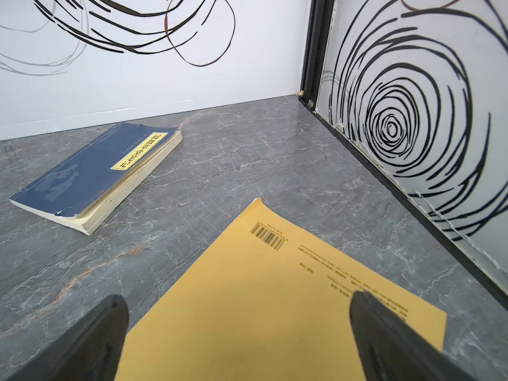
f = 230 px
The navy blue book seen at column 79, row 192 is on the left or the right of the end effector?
left
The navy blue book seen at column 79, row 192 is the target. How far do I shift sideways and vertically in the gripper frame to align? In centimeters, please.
18.8cm left, then 5.4cm down
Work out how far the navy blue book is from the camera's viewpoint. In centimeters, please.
around 27.3cm
